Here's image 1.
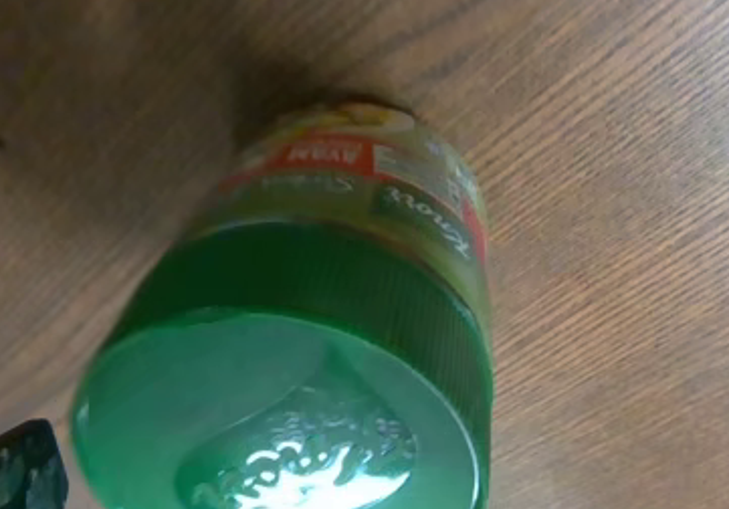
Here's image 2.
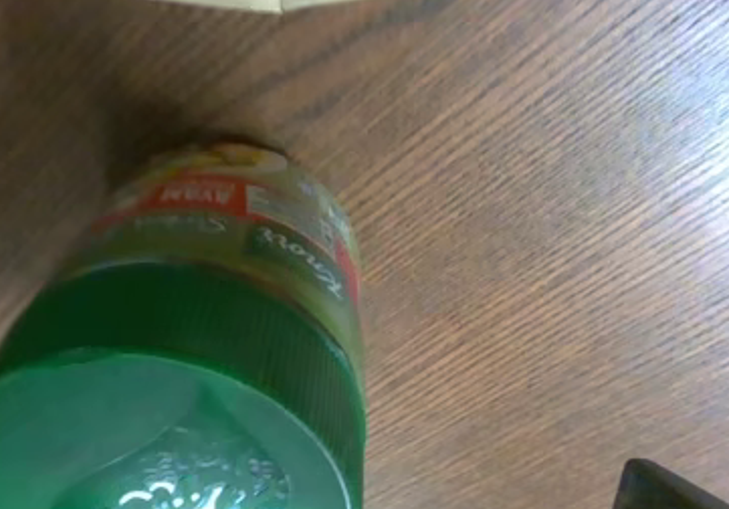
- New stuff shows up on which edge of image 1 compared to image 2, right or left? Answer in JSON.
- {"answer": "left"}
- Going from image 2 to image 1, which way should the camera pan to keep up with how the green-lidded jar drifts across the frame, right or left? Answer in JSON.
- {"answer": "right"}
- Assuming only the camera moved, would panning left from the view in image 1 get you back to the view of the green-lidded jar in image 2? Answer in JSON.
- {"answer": "no"}
